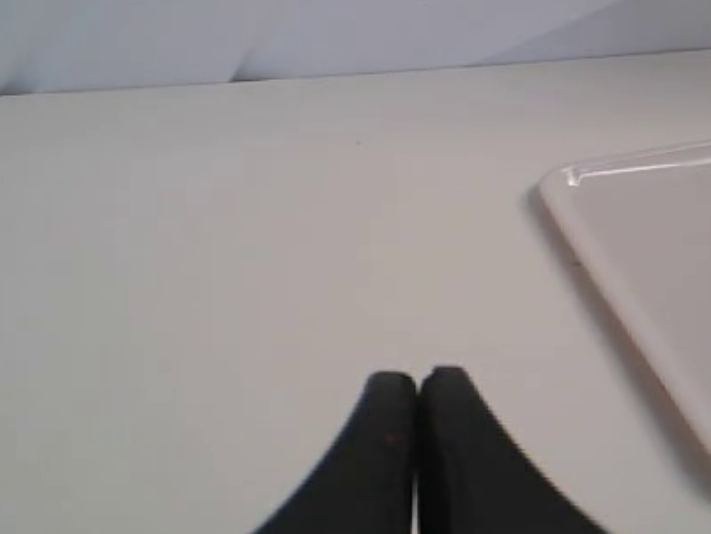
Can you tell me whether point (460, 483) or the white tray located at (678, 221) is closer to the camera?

point (460, 483)

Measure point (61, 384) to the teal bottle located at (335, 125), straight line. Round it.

No teal bottle in view, so I can't say.

